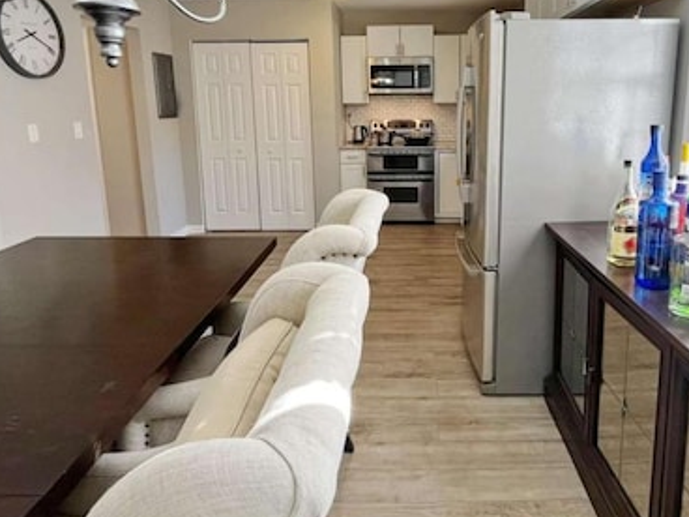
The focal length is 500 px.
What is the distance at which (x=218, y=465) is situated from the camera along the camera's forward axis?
0.53 metres

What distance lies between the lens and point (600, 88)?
6.22 feet

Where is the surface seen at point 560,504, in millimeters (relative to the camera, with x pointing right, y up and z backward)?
(755, -826, -1754)

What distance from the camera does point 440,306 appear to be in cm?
339

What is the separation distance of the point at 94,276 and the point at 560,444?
1882 millimetres

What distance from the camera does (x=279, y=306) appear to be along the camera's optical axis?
1.12 meters

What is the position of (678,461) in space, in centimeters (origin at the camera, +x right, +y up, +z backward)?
(81, -48, -118)

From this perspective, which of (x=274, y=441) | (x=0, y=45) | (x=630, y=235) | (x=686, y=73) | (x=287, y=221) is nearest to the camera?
(x=274, y=441)

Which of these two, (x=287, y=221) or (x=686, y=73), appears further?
(x=287, y=221)

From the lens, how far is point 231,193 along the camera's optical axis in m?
5.49

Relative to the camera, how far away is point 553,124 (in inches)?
77.1

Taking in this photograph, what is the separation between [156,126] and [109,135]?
0.41m

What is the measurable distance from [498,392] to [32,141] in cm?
328

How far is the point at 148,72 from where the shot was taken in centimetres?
461

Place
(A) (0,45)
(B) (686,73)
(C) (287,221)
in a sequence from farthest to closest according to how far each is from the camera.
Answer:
1. (C) (287,221)
2. (A) (0,45)
3. (B) (686,73)

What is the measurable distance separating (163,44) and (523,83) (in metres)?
4.14

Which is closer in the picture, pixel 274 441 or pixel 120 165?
pixel 274 441

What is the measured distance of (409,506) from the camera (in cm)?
182

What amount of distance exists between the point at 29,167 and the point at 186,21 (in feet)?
7.88

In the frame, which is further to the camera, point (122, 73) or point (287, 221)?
point (287, 221)

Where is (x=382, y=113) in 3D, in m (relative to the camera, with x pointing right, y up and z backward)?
(0.48, 1.75, -5.69)

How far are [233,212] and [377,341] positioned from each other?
3097 mm

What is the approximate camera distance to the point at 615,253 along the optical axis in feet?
5.13
